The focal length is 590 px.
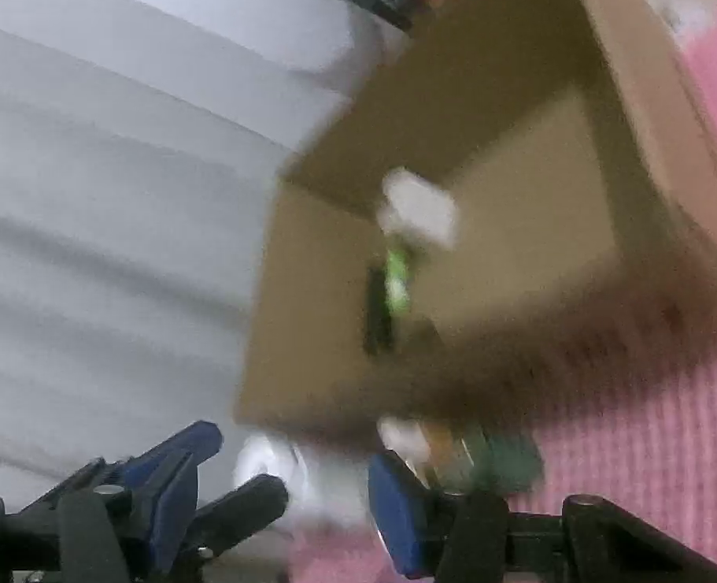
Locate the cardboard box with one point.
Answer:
(665, 118)

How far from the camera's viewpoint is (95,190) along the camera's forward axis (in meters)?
1.257

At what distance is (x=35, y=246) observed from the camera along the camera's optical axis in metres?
1.160

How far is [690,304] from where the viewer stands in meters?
0.170

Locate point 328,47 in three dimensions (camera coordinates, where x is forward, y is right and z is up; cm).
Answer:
(153.1, -6.9, 67.5)

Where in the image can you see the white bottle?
[418,207]

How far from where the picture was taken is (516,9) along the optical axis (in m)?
0.302

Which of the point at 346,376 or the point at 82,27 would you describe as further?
the point at 82,27

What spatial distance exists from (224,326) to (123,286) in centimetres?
26.8

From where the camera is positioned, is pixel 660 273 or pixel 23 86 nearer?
pixel 660 273

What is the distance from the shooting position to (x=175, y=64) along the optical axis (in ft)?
4.491

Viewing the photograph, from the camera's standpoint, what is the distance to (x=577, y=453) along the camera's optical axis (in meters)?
0.250

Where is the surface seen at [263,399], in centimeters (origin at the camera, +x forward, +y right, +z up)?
(36.8, -6.0, -6.9)

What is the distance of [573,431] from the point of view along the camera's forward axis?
256 mm

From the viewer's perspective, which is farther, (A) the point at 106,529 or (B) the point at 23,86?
(B) the point at 23,86

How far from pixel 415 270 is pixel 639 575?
1.184ft

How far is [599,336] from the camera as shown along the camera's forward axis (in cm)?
19.4

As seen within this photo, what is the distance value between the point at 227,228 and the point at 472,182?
43.23 inches

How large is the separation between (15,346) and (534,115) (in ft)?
3.697
